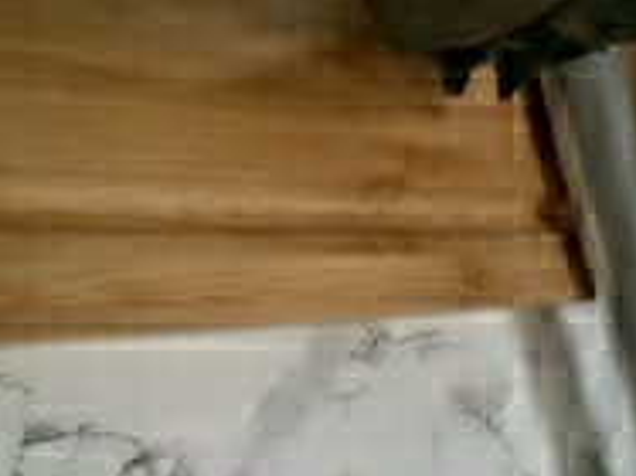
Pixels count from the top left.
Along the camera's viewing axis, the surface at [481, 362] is 23.0 cm out.
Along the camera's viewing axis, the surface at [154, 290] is 16.0 cm out.
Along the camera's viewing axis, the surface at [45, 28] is 15.5 cm out.
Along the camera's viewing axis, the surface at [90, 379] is 16.9 cm out.
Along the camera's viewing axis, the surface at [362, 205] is 18.9 cm out.
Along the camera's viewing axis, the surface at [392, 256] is 19.0 cm out.
